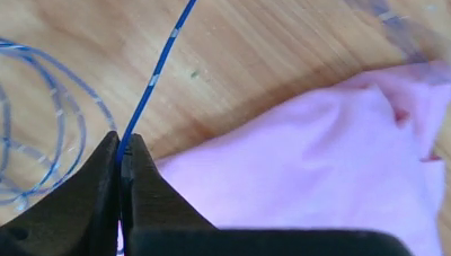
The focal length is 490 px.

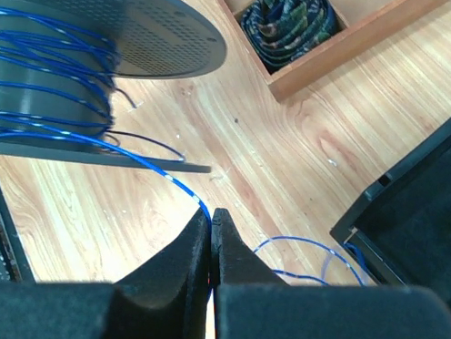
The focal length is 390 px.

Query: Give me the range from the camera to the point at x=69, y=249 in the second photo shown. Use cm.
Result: ~45.3cm
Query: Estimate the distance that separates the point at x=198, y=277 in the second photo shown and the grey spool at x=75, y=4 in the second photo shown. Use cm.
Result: ~13.0cm
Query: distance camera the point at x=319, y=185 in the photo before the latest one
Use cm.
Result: ~31.0cm
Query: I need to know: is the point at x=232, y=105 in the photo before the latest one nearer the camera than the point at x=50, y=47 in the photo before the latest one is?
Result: no
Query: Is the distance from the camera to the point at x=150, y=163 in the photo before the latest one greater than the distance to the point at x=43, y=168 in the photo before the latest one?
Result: no
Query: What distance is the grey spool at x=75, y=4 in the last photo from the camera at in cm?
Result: ~15.8cm
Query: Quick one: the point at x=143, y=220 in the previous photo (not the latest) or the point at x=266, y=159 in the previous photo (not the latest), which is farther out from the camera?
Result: the point at x=266, y=159 in the previous photo (not the latest)
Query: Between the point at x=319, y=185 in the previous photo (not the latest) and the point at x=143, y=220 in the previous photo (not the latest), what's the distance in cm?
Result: ~24.0cm
